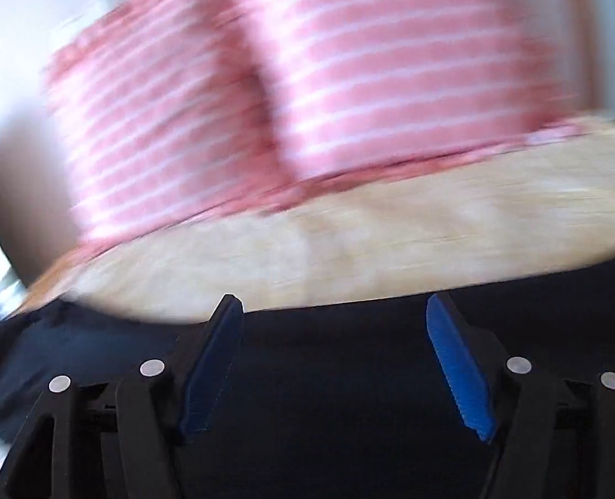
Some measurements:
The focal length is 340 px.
[INFO] estimated depth of point (x=528, y=142): 358mm
[INFO] spatial distance point (x=322, y=169) to point (x=280, y=198): 71mm
[INFO] camera depth of point (x=135, y=338): 308mm
[INFO] 3D distance between point (x=135, y=338) and point (x=132, y=281): 159mm
[INFO] point (x=238, y=47) / point (x=528, y=142) distance: 452mm
[INFO] depth of point (x=322, y=169): 462mm
